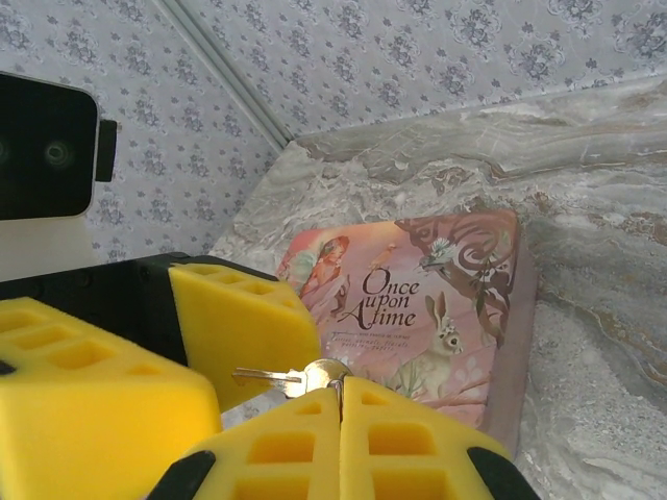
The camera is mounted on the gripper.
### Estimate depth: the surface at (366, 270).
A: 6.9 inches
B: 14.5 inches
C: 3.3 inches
B

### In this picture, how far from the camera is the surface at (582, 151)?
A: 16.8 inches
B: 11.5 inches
A

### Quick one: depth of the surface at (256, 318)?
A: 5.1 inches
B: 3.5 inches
A

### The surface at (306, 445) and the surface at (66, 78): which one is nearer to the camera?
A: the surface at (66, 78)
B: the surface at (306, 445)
B

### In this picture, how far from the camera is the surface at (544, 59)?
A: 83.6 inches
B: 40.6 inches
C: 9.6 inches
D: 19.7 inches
D

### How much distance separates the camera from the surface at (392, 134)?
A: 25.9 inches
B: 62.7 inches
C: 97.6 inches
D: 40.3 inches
A

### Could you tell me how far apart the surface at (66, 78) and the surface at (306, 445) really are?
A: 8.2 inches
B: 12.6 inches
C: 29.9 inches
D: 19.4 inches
C

